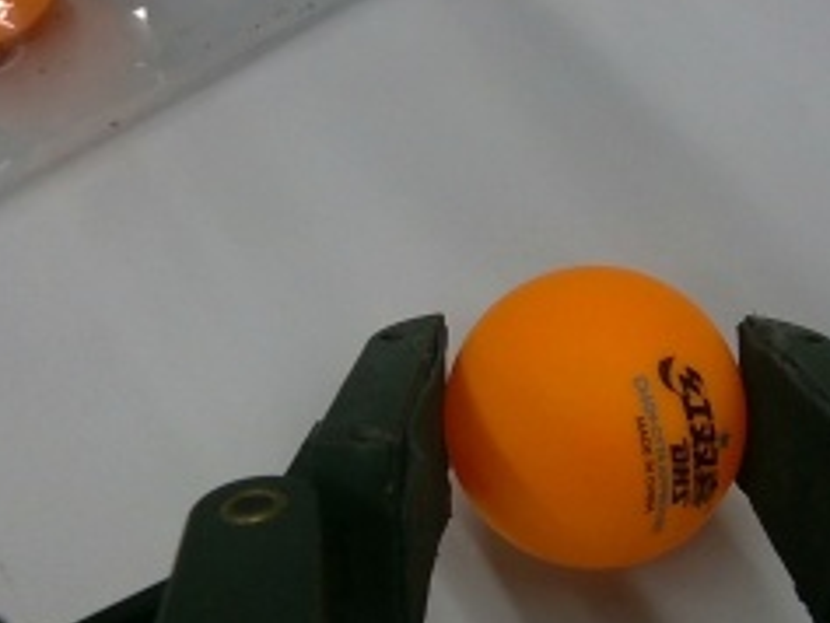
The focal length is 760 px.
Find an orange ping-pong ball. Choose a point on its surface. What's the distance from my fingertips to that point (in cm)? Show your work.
Where the fingertips would meet: pixel (591, 376), depth ≈ 11.2 cm
Orange ping-pong ball: pixel (597, 414), depth ≈ 7.3 cm
Forward = object depth - fingertip depth = 7.3 - 11.2 = -3.9 cm
Right of the fingertips ≈ -0.3 cm
Down from the fingertips ≈ 0.1 cm
Straight-line distance = sqrt(forward^2 + right^2 + down^2) = sqrt((-3.9)^2 + (-0.3)^2 + 0.1^2) = 3.9 cm
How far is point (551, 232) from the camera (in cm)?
13.9
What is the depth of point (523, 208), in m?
0.142
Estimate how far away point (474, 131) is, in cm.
15.0
